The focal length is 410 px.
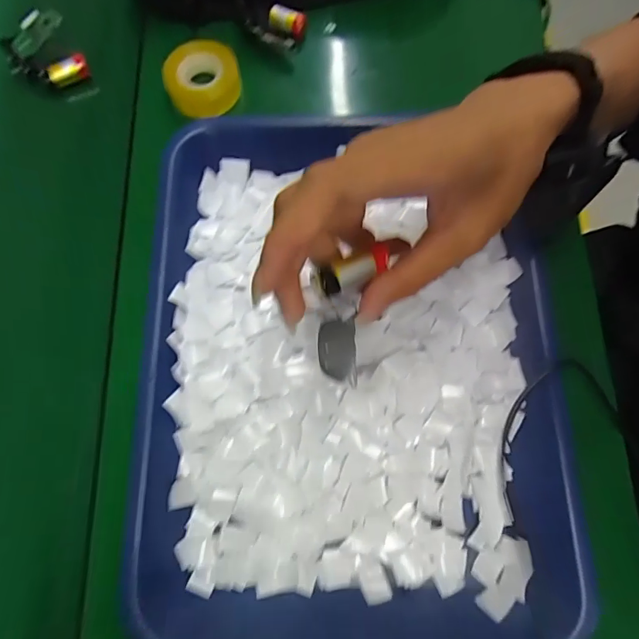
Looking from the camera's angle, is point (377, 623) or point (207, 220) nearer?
point (377, 623)

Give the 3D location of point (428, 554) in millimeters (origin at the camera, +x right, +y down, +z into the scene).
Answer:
(64, 141, 243)

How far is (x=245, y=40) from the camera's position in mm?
336

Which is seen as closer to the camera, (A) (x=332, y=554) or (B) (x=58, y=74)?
(A) (x=332, y=554)

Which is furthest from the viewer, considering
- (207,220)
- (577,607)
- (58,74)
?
(58,74)

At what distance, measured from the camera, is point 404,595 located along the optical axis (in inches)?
9.24

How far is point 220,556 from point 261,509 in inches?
1.39

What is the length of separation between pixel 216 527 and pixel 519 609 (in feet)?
0.59

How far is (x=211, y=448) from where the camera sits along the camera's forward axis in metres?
0.25

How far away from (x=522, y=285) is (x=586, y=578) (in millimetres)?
171

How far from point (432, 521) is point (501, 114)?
22.1 cm

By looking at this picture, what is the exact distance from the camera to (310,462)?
251 mm

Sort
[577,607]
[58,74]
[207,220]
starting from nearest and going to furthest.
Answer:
[577,607]
[207,220]
[58,74]

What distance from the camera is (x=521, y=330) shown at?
26.9 centimetres

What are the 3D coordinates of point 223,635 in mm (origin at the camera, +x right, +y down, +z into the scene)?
(-52, 170, 212)

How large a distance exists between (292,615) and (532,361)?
0.680 feet

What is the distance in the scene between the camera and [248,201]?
0.30 m

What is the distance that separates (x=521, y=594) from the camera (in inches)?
9.16

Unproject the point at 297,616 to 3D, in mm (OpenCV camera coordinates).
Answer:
(-13, 167, 224)

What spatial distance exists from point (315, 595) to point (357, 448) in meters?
0.09

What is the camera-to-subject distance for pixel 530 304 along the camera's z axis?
0.889ft

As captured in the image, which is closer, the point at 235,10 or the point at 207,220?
the point at 207,220

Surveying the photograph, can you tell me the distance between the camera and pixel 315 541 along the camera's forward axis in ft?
0.79
